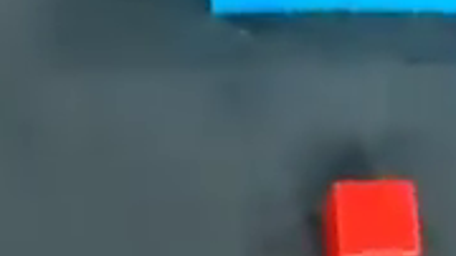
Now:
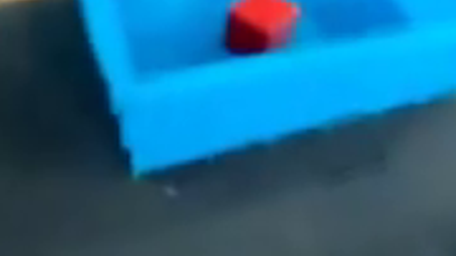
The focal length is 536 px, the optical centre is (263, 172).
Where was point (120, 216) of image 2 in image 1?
[191, 49]
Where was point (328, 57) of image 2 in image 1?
out of view
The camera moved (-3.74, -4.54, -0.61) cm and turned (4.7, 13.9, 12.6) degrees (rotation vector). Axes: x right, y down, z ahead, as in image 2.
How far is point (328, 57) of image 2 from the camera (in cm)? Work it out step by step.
Match in image 1: out of view, so can't triangulate
Estimated depth ≈ 23.1 cm
